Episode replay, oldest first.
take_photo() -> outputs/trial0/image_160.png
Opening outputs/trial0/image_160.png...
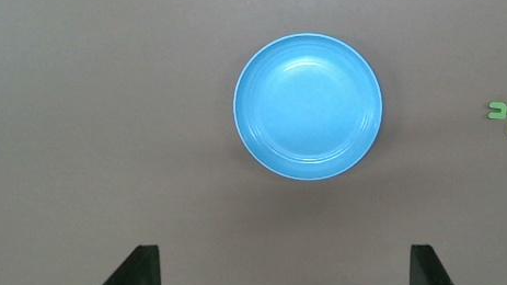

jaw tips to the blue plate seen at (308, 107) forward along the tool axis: 42.1 centimeters
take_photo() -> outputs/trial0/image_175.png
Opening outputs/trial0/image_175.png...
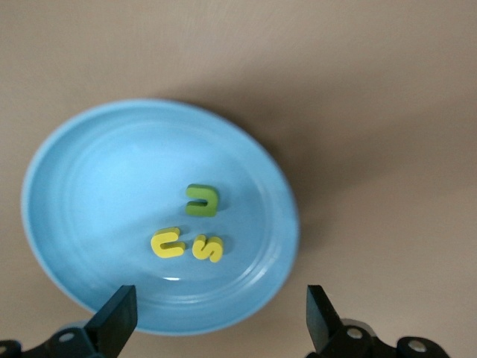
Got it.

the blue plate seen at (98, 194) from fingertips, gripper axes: left: 9.8 centimeters, then up: 4.8 centimeters, then forward: 5.8 centimeters
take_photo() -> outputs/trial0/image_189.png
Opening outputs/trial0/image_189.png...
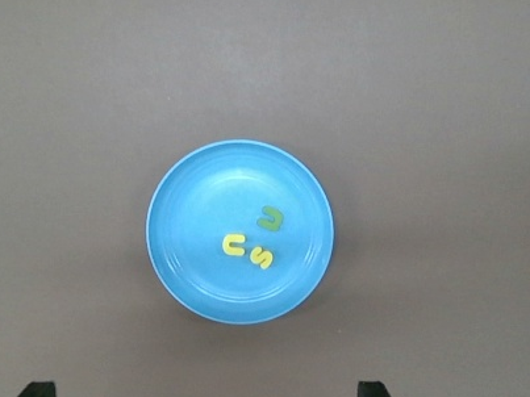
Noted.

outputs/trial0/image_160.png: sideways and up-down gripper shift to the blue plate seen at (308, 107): right: 0.3 centimeters, then up: 0.6 centimeters
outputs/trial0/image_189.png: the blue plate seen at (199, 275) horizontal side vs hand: left
